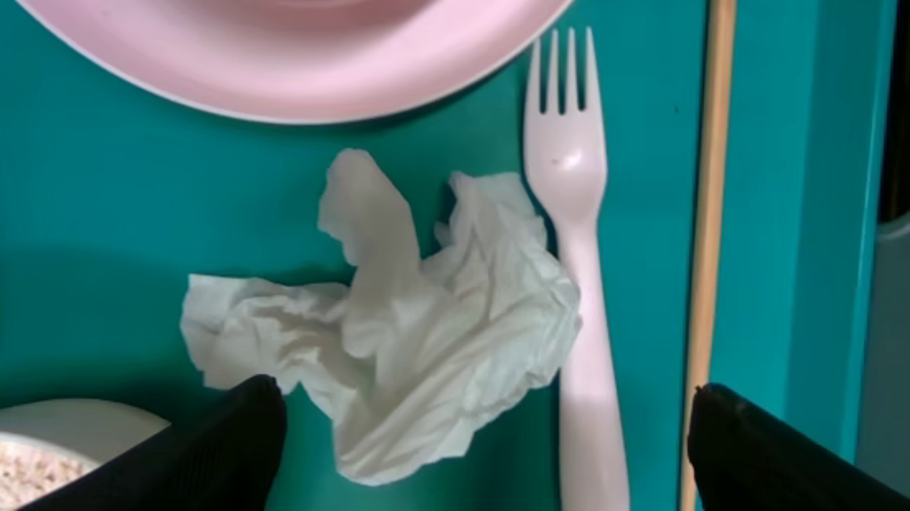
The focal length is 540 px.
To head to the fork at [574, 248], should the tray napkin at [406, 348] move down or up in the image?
up

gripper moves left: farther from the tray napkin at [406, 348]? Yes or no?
No

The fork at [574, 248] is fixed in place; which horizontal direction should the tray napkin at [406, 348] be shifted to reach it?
right

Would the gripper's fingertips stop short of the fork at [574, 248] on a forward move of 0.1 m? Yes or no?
No

